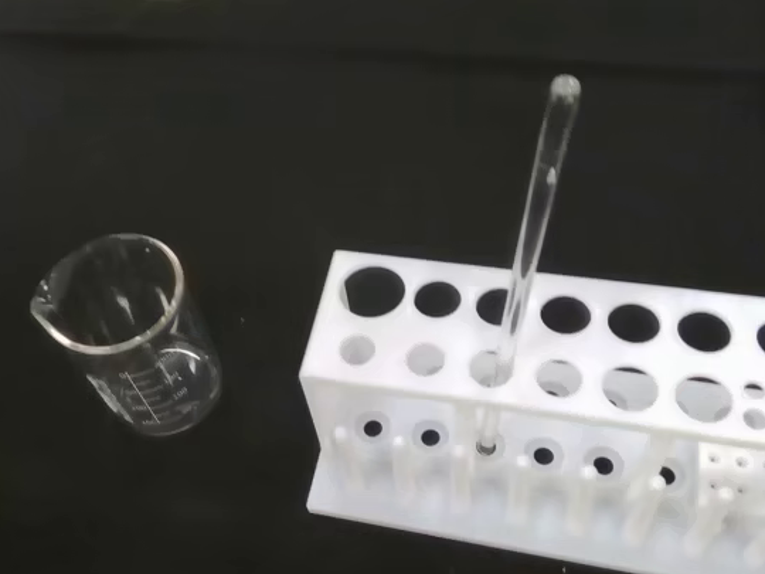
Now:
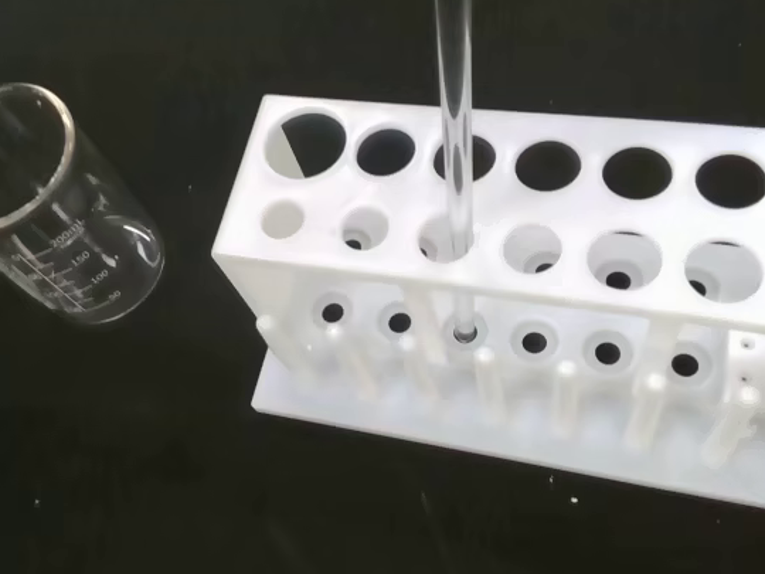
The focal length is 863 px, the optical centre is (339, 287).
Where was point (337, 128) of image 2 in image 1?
[396, 279]
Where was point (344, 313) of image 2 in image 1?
[383, 429]
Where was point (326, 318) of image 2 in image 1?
[367, 432]
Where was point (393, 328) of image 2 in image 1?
[425, 442]
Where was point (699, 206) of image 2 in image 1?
[682, 349]
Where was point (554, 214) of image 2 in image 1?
[573, 352]
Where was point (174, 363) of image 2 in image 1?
[235, 470]
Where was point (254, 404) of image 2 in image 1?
[309, 506]
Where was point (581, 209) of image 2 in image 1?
[593, 348]
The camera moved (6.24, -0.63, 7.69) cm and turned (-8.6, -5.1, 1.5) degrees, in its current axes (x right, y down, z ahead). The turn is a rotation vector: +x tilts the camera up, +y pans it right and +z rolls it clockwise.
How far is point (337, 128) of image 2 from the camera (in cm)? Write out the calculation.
In image 1: (396, 279)
Lens distortion: small
With the camera's turn undone = (396, 279) rotated by (8.6, 5.1, -1.5) degrees = (473, 145)
Disparity in x = 473 - 337 = 136 px
Pixels from centre = 473 - 339 = 134 px
Depth = (focal length * move right - pixels from centre * move ahead) / disparity = (863 * 6.24 - 134 * 7.69) / 136 = (5385.12 - 1030.46) / 136 = 4354.66 / 136 = 32.0 cm
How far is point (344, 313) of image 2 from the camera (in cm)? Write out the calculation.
In image 1: (383, 429)
Lens distortion: small
With the camera's turn undone = (383, 429) rotated by (8.6, 5.1, -1.5) degrees = (462, 297)
Disparity in x = 462 - 344 = 118 px
Pixels from centre = 462 - 339 = 123 px
Depth = (focal length * move right - pixels from centre * move ahead) / disparity = (863 * 6.24 - 123 * 7.69) / 118 = (5385.12 - 945.87) / 118 = 4439.25 / 118 = 37.6 cm
